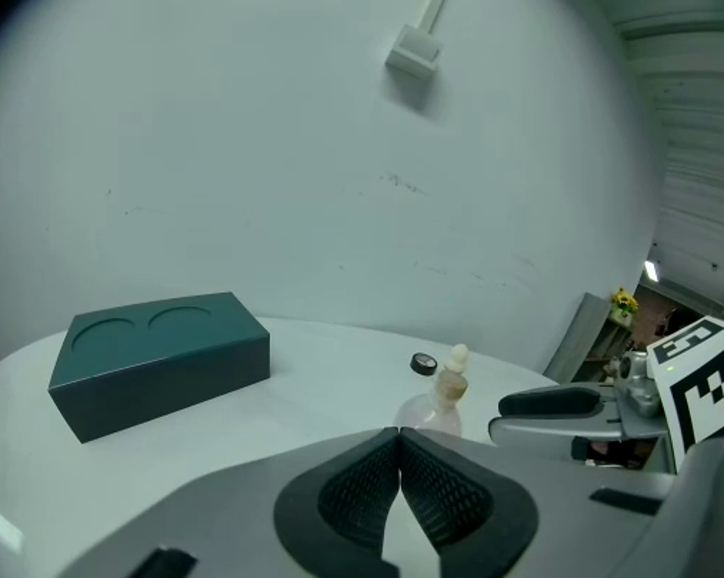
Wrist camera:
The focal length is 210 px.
I'm trying to tell which is farther from the camera, the spot at pixel 322,129 or the spot at pixel 463,411. Use a full sentence.
=> In this photo, of the spot at pixel 322,129 and the spot at pixel 463,411, the more distant one is the spot at pixel 322,129.
What's the z-distance of the spot at pixel 403,393 from the camera in meters? No need to be exact. Use a full sentence.
=> The camera sees the spot at pixel 403,393 at a depth of 0.30 meters.
Determine the distance from the spot at pixel 322,129 to the spot at pixel 470,368. Use meters. No need to be exact. Use a full sentence.
=> The direct distance between the spot at pixel 322,129 and the spot at pixel 470,368 works out to 0.57 meters.
Compute the depth of the spot at pixel 370,296 in camera coordinates. Use meters. No need to be exact. Use a full sentence.
=> Along the camera's viewing axis, the spot at pixel 370,296 is 0.47 meters out.
please estimate depth for the spot at pixel 470,368
Use meters. No need to be exact. Use a full sentence.
=> The z-distance from the camera to the spot at pixel 470,368 is 0.42 meters.
What distance is the spot at pixel 259,250 from the camera at in meters? No need to be exact. Use a full sentence.
=> Seen from the camera, the spot at pixel 259,250 lies at a depth of 0.40 meters.
Camera distance of the spot at pixel 352,286 in meters? No need to be exact. Use a full sentence.
=> The camera depth at the spot at pixel 352,286 is 0.46 meters.
Measure the spot at pixel 352,286 to the spot at pixel 370,296, straight line. Use meters. No need to be exact. Use a full sentence.
=> The 3D distance between the spot at pixel 352,286 and the spot at pixel 370,296 comes to 0.05 meters.
